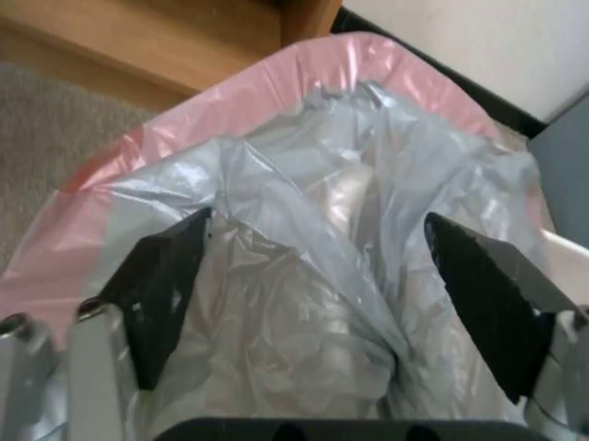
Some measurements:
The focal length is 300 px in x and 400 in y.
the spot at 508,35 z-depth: 66.6 centimeters
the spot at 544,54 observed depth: 69.5 centimeters
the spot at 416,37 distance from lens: 67.0 centimeters
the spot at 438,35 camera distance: 66.8 centimeters
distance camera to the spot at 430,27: 65.6 centimeters
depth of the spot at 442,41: 67.5 centimeters
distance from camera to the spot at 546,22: 64.6 centimeters
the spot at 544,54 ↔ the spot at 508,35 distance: 11.2 centimeters
